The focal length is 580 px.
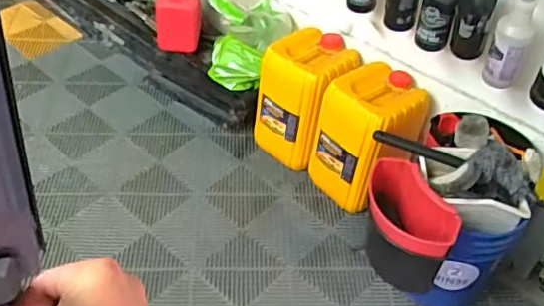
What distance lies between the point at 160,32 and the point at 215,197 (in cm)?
61.0

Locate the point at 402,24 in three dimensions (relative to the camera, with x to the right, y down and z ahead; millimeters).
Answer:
(333, -328, 1478)

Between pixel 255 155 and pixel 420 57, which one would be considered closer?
pixel 420 57

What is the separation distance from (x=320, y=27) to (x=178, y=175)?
665 mm

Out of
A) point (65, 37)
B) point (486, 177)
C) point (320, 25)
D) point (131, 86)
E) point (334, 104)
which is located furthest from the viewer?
point (65, 37)

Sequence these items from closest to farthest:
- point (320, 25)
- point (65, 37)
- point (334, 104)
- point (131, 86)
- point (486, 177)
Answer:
point (486, 177), point (334, 104), point (320, 25), point (131, 86), point (65, 37)

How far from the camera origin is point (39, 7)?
2490 millimetres

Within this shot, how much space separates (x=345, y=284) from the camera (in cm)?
164.1

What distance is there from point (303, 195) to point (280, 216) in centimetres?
11.8

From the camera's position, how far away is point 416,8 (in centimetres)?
143.2

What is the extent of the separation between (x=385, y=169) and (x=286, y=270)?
467 mm

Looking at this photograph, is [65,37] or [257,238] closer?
[257,238]

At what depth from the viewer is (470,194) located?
1.311 metres

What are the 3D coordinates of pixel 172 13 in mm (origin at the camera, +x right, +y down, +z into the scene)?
(-338, -472, 1957)

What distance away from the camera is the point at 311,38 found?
1837mm

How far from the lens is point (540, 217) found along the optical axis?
1.597 m

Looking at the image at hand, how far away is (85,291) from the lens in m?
0.321

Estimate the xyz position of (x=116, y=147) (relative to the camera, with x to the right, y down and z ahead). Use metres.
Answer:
(-0.534, -0.021, 1.986)

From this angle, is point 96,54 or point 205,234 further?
point 96,54

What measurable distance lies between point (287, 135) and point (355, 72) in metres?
0.302

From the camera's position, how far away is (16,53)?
2.269 metres

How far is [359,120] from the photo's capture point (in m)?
1.582

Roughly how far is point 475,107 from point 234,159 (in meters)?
0.786
